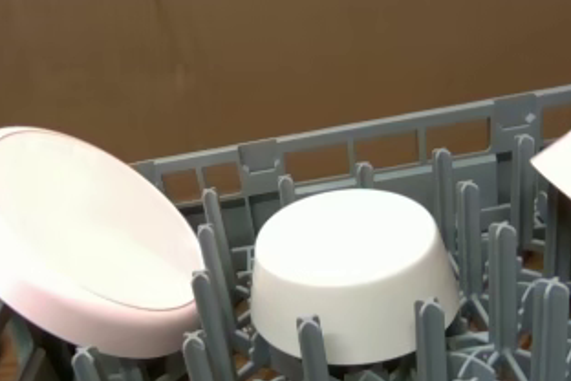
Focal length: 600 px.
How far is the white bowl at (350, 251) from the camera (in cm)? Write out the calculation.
Actual span: about 10.7 cm
Edge pixels: (253, 276), (454, 276)
Span in the image = 454 - 253 = 201 px
Depth = focal length * actual span / span in the image = 600 * 10.7 / 201 = 31.9 cm
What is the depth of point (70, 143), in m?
0.402
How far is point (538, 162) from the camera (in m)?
0.325
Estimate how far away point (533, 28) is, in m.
0.535
